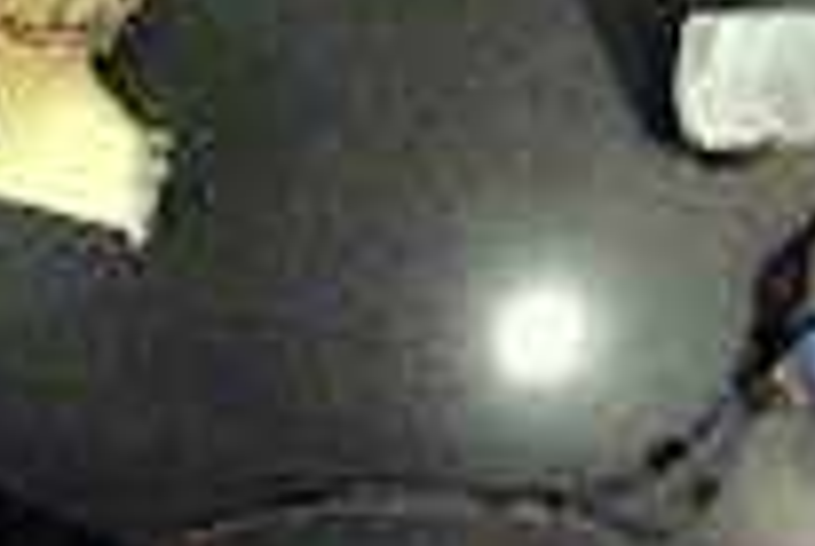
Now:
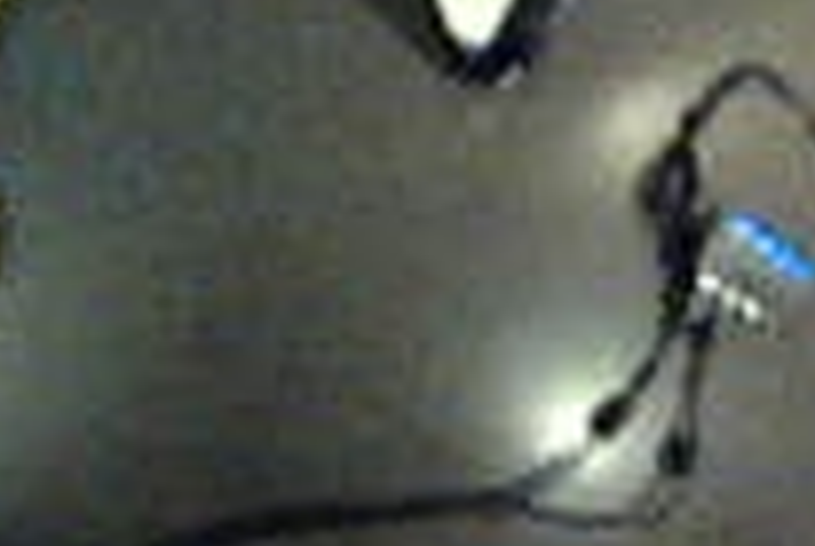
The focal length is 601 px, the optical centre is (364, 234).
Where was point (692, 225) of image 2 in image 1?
[790, 326]
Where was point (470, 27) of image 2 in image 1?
[704, 128]
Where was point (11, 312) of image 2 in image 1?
[172, 263]
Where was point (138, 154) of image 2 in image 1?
[338, 131]
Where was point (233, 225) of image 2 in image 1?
[418, 227]
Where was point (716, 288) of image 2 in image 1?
[783, 379]
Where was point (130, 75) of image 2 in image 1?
[345, 39]
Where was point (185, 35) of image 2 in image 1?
[413, 11]
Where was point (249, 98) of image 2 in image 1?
[463, 102]
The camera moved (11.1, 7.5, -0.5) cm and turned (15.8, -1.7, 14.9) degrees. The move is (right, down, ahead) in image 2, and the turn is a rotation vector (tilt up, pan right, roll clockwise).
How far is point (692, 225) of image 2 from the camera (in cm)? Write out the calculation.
In image 1: (790, 326)
Lens distortion: too large to triangulate
Depth ≈ 31.2 cm
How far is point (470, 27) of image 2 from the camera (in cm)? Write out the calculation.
In image 1: (704, 128)
Lens distortion: too large to triangulate
Depth ≈ 27.7 cm
